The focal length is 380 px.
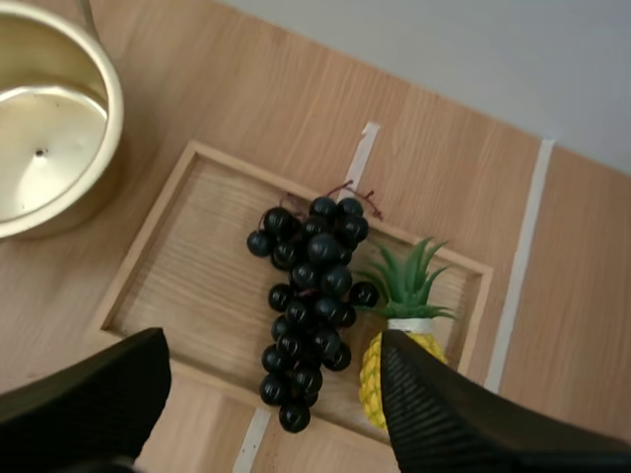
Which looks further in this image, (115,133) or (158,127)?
(158,127)

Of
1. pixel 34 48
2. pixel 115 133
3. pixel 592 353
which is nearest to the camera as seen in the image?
pixel 115 133

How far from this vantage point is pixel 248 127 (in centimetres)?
32.8

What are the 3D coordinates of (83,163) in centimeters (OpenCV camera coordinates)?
(-18.4, -6.1, 29.7)

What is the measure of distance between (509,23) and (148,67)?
0.290 metres

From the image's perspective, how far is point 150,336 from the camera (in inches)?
4.15

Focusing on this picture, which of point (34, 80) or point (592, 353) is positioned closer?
point (34, 80)

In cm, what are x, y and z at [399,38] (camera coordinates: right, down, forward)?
(6.9, -16.9, 31.8)

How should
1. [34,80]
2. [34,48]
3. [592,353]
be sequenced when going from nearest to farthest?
1. [34,48]
2. [34,80]
3. [592,353]

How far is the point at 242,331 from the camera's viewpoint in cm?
28.4

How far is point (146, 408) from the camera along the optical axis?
101 mm

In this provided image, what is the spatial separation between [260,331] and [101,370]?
0.207 metres

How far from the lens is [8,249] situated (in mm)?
282

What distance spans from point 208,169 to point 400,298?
7.06 inches

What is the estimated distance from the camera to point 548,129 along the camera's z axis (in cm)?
35.1

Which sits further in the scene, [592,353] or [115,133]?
[592,353]

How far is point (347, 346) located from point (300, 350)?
0.037 meters

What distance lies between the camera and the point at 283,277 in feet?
0.971

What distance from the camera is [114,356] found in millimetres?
90

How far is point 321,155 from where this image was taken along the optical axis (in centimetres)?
33.2

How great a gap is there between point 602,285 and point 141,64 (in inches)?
17.75

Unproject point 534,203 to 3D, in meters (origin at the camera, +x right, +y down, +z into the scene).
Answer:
(0.198, -0.034, 0.347)
